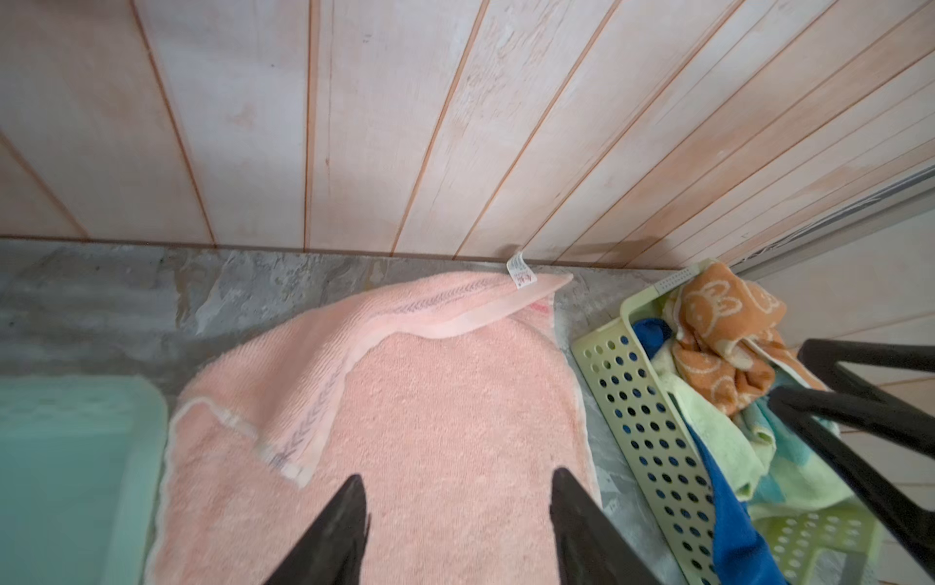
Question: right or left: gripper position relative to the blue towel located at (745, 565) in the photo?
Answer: Left.

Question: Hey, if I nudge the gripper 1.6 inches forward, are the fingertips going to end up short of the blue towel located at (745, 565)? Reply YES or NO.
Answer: YES.

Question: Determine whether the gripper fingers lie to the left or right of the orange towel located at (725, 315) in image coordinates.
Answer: Left.

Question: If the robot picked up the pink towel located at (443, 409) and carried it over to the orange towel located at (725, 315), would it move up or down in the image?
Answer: Up.

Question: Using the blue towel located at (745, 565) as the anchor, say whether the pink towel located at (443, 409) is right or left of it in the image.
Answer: Left.

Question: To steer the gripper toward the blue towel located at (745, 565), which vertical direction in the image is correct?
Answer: Down.

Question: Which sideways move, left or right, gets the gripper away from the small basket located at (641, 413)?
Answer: Left.

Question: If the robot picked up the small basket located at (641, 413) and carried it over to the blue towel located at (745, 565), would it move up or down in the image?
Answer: Down.

